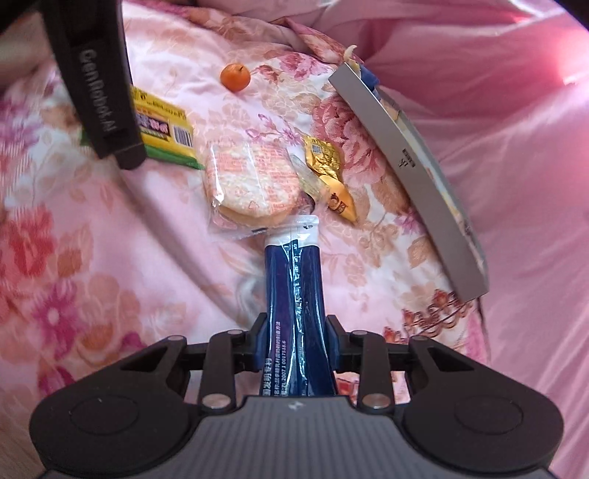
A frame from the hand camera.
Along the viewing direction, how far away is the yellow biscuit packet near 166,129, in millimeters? ~147 millimeters.
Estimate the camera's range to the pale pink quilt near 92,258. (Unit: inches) ~4.2 inches.
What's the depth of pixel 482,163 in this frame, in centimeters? ~42.1 centimeters.
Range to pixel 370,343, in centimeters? ~8.8 centimeters.
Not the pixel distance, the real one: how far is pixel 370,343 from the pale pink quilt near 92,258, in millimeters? ~131 millimeters.
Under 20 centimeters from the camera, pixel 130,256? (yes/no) Yes.
